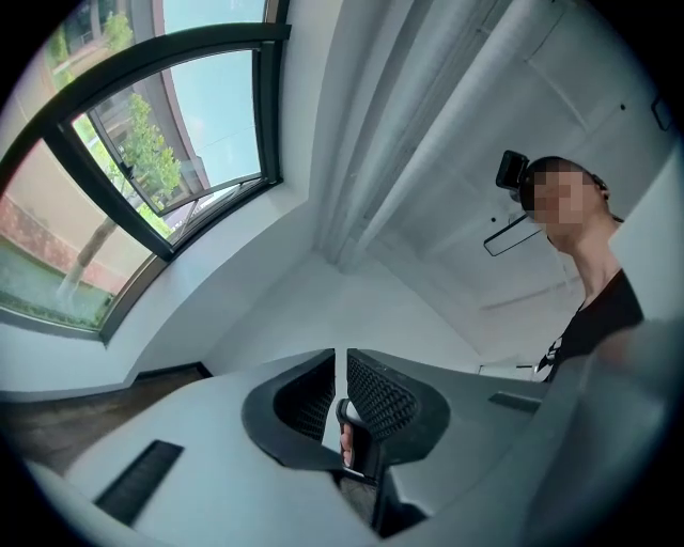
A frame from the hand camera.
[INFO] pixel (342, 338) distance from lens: 180 cm
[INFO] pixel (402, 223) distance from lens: 245 cm
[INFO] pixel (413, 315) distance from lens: 214 cm
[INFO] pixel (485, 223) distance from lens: 157 cm
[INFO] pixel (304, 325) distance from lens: 175 cm
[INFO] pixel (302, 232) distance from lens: 145 cm
